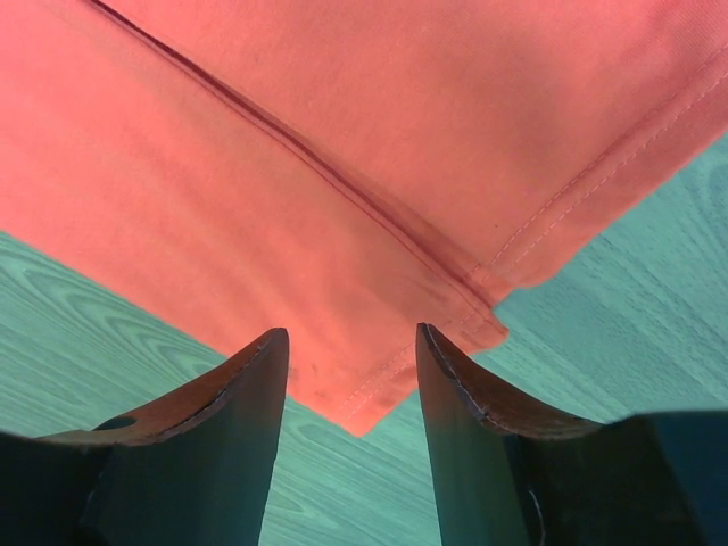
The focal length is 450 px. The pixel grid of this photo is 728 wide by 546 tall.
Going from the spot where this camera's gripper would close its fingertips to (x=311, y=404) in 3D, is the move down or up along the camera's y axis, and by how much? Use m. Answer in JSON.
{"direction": "down", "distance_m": 0.046}

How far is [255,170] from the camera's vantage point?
0.164 meters

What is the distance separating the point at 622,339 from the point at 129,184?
0.695 ft

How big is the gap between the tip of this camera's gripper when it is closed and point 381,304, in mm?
46

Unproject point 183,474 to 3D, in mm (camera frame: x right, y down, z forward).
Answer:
(-27, 29, 65)

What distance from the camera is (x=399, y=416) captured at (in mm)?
233

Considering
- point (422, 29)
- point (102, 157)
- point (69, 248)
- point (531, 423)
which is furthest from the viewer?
point (69, 248)

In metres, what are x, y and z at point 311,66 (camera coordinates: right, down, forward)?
(-0.018, -0.067, 0.143)

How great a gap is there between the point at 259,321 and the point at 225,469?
125mm

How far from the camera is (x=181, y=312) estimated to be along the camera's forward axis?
0.680ft

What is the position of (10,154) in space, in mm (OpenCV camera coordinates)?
(-136, -47, 170)

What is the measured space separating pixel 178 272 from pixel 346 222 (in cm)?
7.9

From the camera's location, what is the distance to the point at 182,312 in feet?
0.680

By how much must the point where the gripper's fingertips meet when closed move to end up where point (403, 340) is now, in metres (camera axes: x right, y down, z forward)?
(0.022, 0.010, 0.054)

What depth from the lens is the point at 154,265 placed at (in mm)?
193

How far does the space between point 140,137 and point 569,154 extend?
0.150 metres

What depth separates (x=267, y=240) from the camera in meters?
0.181

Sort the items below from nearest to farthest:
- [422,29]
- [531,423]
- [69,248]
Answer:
[531,423], [422,29], [69,248]

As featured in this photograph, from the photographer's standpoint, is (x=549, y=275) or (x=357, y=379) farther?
(x=357, y=379)

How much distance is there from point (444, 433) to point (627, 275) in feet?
0.393

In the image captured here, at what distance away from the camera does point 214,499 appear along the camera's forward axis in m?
0.078

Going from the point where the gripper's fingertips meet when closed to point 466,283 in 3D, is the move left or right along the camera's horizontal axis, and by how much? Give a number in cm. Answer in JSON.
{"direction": "right", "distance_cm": 4.6}

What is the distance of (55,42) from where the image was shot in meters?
0.146

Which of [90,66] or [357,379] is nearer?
[90,66]

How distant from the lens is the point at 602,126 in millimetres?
144

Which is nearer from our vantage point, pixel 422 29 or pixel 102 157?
pixel 422 29

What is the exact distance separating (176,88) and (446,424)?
137 millimetres
